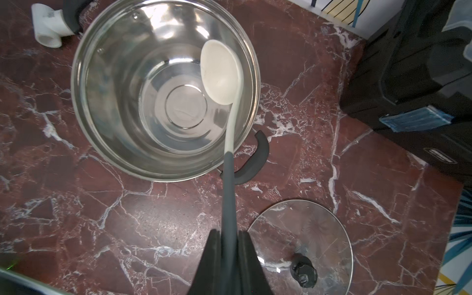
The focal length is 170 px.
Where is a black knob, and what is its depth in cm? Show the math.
Location: (303, 273)
Endpoints: (294, 278), (312, 264)
Size in pixels = sqrt((312 - 294)^2 + (278 - 264)^2) = 23 px
True size: about 4.1 cm
Distance = focal length * true size / size in pixels = 170 * 4.1 / 23 = 30.3 cm
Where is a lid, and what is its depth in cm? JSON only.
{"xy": [299, 236], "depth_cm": 35.4}
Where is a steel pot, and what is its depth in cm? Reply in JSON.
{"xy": [153, 123], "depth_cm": 34.0}
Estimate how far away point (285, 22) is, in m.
0.377
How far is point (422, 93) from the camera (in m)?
0.232
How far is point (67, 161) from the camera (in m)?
0.328
